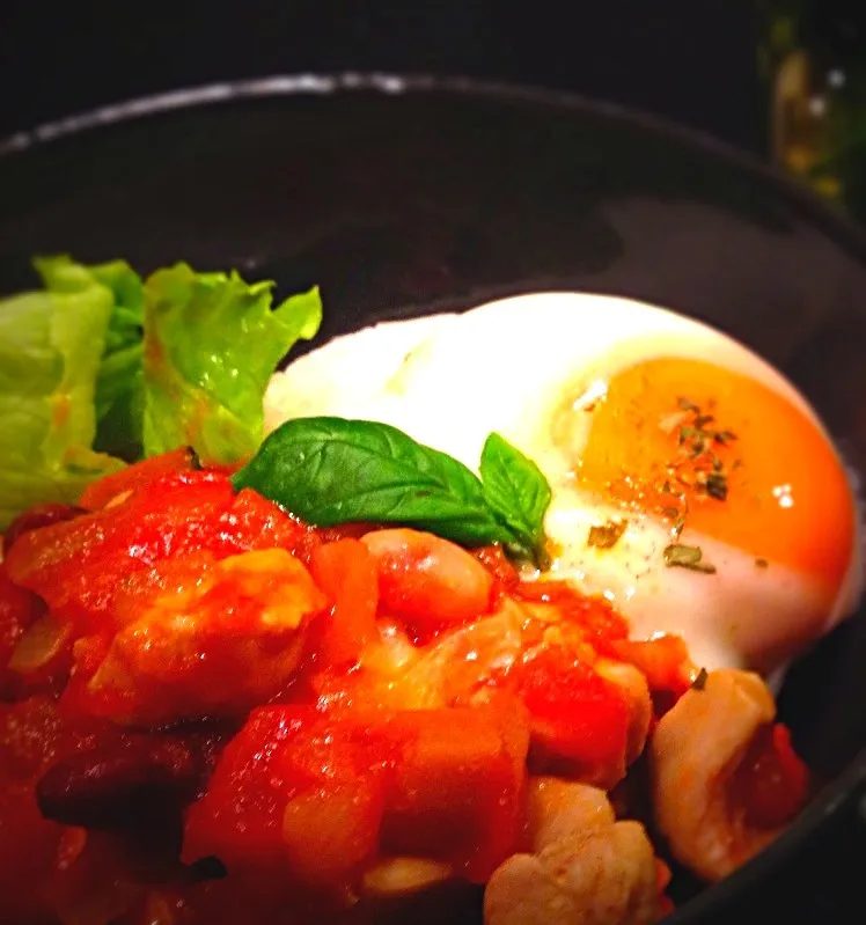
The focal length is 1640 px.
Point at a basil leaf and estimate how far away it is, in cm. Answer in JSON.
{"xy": [371, 479], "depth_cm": 20.9}
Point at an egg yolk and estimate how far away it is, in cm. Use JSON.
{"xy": [719, 464], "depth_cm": 22.9}
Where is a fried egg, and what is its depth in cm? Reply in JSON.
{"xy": [626, 460], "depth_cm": 22.1}
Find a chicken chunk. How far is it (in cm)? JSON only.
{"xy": [710, 771], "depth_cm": 21.3}
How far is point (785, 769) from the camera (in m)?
0.225
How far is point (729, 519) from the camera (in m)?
0.229
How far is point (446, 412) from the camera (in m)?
0.218
